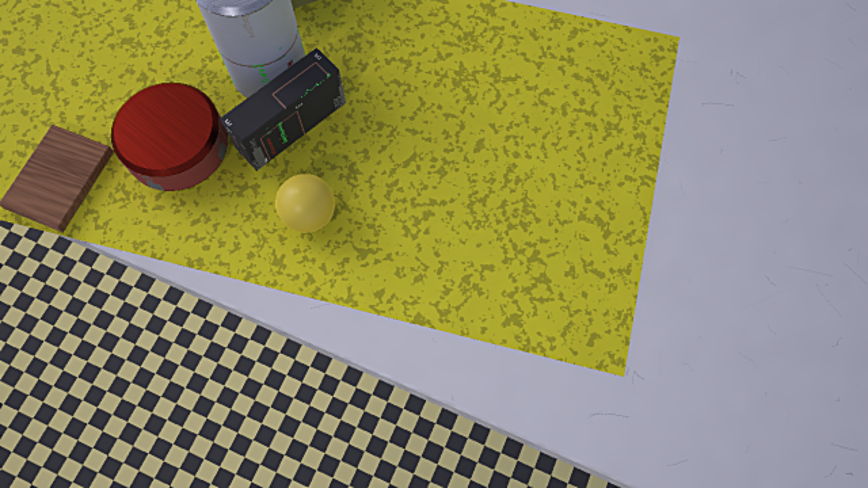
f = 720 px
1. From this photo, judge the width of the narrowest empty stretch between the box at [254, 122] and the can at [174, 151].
0.7 cm.
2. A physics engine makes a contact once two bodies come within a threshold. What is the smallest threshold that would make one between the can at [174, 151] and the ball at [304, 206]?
6.4 cm.
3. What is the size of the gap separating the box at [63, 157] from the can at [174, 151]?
0.9 cm.
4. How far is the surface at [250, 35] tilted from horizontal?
90 deg.
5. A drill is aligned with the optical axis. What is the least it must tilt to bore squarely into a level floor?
21 deg.
